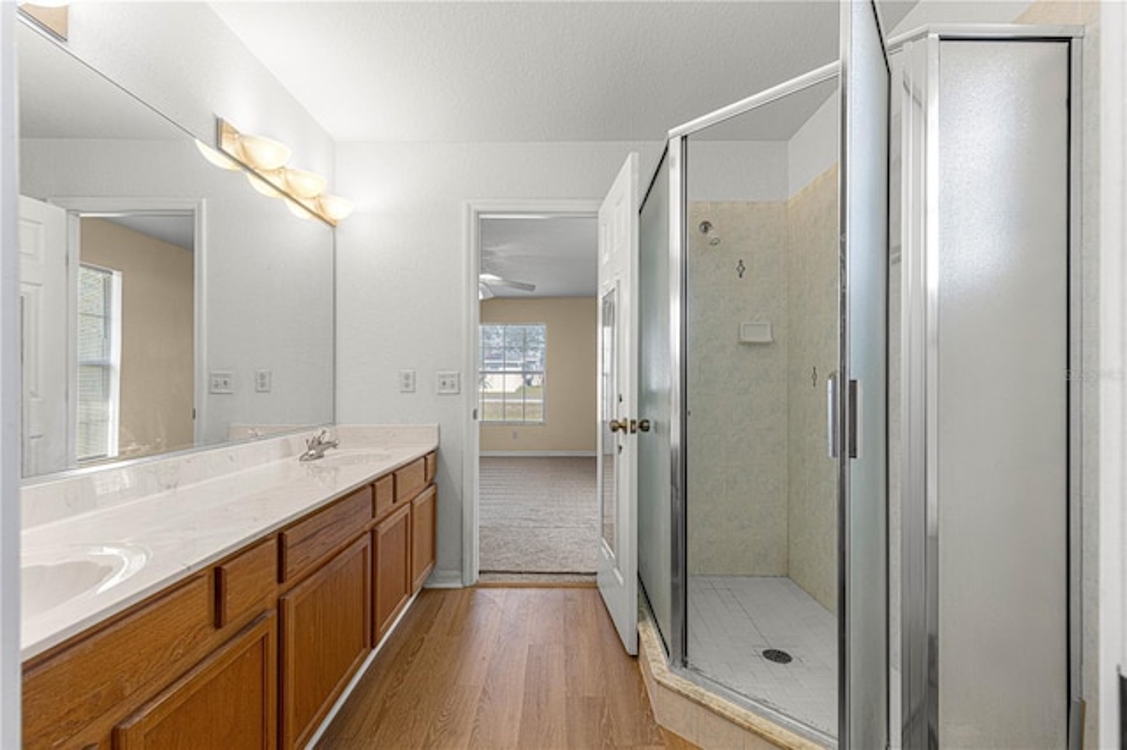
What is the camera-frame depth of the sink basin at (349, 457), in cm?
261.9
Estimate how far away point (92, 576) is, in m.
1.08
